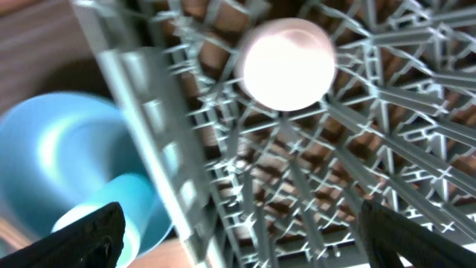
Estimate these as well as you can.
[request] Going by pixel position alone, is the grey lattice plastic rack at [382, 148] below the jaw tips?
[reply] No.
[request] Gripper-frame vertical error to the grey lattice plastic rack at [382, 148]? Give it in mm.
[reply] Move the gripper 53 millimetres down.
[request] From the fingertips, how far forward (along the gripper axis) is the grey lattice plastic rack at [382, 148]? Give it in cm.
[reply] Around 16.1 centimetres forward.
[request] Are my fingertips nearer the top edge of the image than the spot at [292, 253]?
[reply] Yes.
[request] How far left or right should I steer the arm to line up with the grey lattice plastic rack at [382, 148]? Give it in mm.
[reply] Probably 160 millimetres right.
